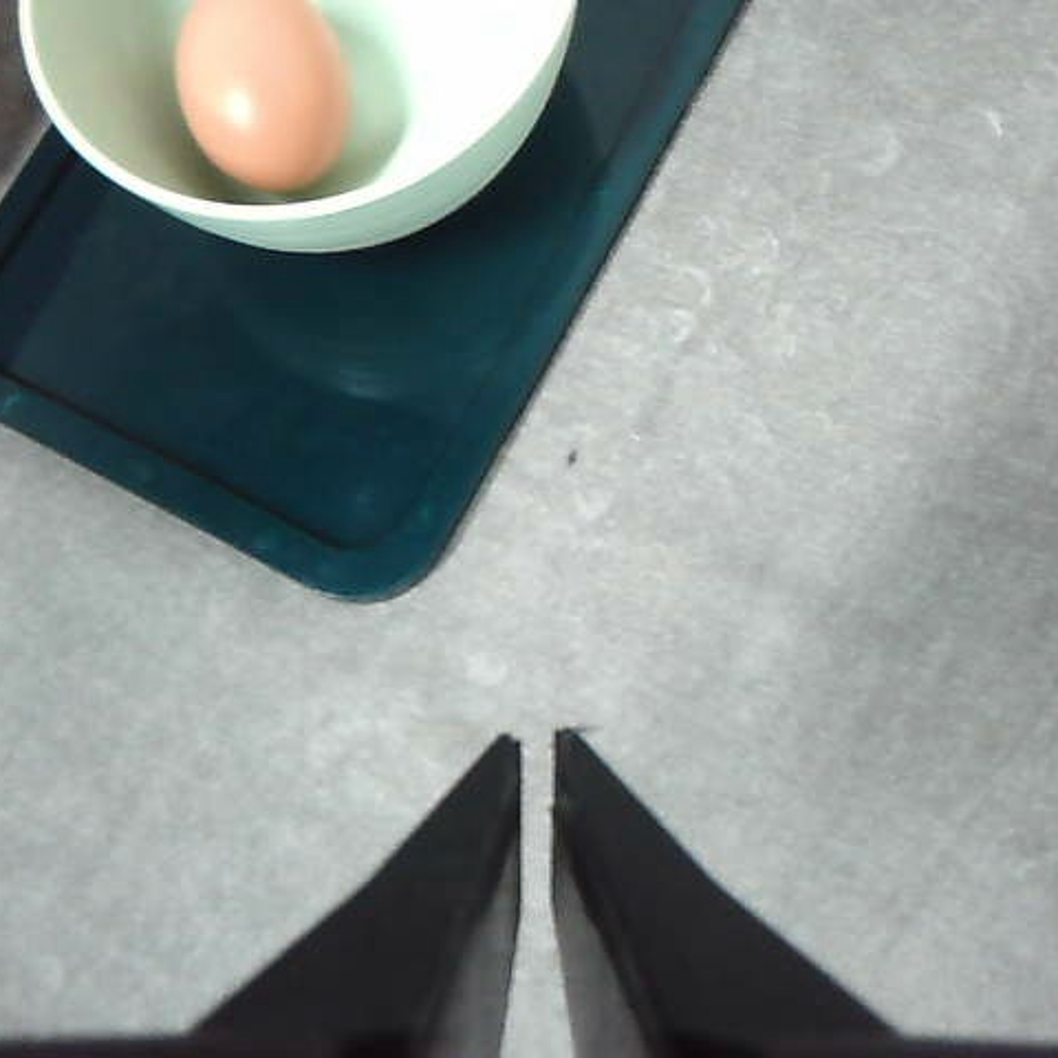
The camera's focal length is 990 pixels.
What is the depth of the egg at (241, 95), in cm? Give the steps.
Physical size ≈ 4.0 cm
Edges: (179, 95), (349, 95)
Size in the image = 349 - 179 = 170 px
Depth = focal length · physical size / size in the image = 990 · 4.0 / 170 = 23.3 cm
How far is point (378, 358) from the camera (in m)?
0.27
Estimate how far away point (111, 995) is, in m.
0.25
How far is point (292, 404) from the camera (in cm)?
26.8
